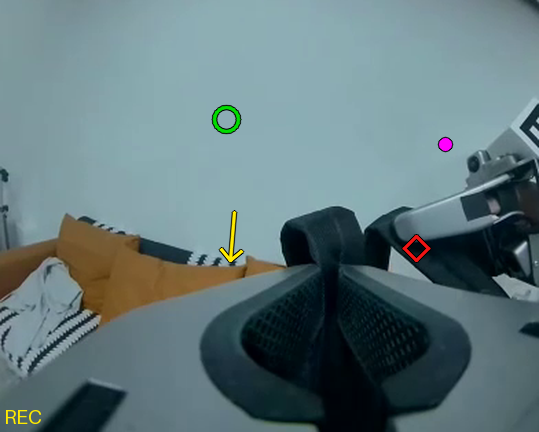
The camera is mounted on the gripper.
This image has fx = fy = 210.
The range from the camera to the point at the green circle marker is 92.3cm.
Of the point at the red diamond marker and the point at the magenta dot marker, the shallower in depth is the point at the red diamond marker.
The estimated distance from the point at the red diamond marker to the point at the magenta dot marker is 103.9cm.
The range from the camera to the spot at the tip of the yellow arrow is 101.9cm.
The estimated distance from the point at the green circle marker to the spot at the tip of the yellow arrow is 65.3cm.
